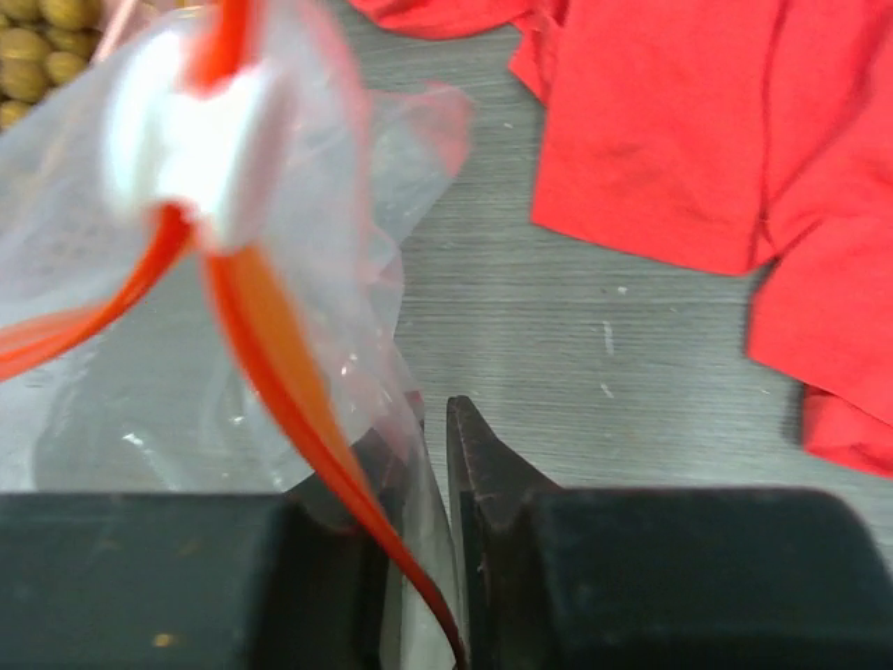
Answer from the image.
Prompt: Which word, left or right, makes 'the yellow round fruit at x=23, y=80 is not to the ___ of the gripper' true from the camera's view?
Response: right

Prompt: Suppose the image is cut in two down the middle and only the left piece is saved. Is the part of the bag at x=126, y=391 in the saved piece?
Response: yes

